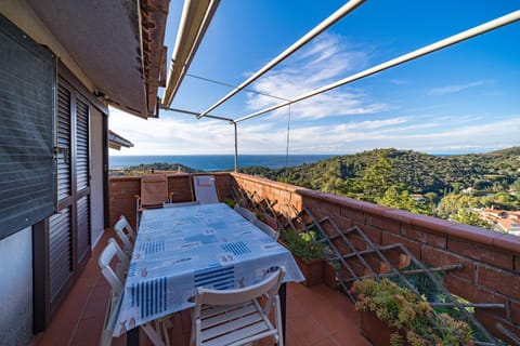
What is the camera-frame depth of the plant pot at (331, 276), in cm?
222.9
